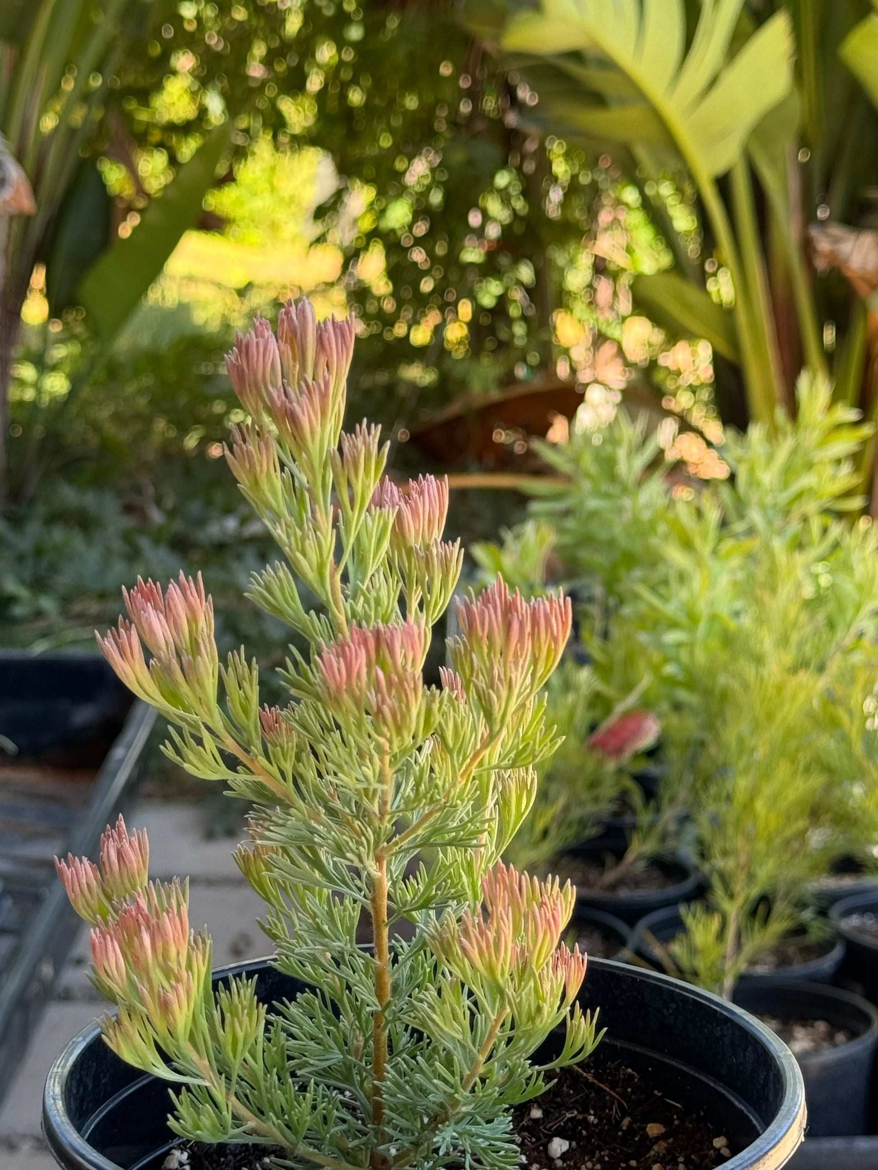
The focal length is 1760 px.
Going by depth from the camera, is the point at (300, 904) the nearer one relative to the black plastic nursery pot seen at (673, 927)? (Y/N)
Y
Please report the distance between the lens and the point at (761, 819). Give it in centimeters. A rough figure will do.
approximately 114 centimeters
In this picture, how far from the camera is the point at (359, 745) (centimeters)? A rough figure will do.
approximately 78 centimeters
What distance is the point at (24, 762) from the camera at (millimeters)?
approximately 1751 millimeters
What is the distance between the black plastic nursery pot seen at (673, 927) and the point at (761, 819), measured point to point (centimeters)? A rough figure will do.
approximately 28 centimeters
